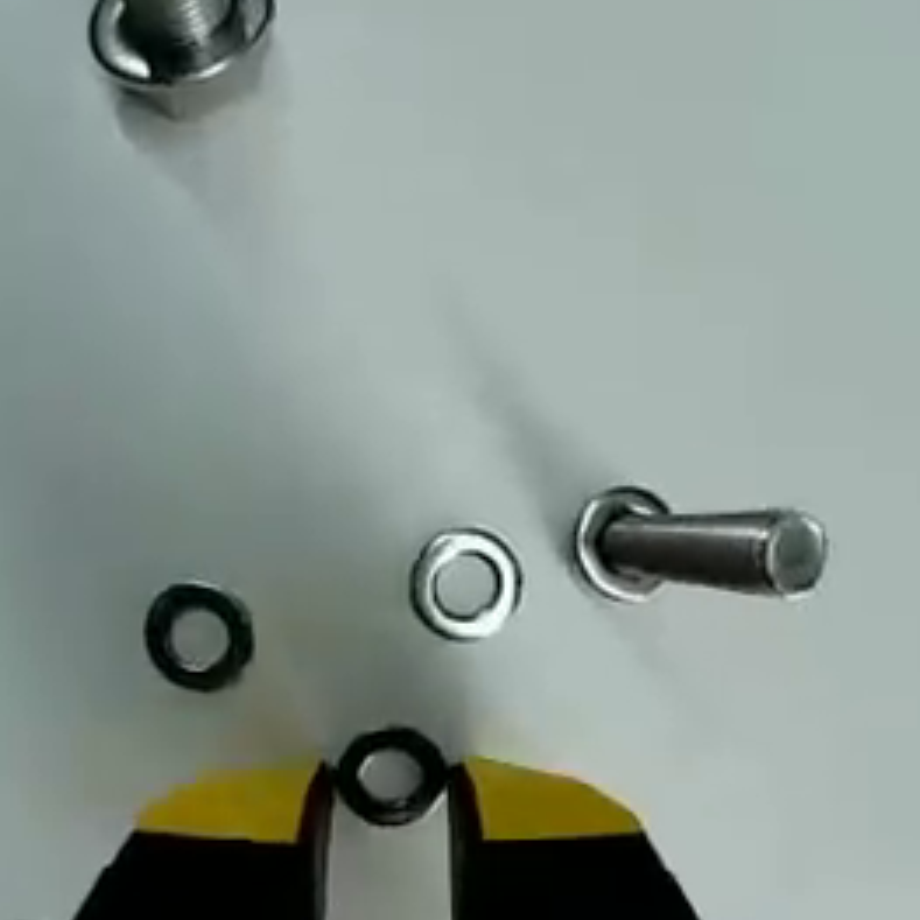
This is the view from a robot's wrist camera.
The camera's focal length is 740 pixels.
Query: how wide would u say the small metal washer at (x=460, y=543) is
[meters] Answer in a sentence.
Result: The width across the small metal washer at (x=460, y=543) works out to 0.019 m.
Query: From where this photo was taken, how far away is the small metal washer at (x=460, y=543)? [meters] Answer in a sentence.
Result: Seen from the camera, the small metal washer at (x=460, y=543) lies at a depth of 0.126 m.
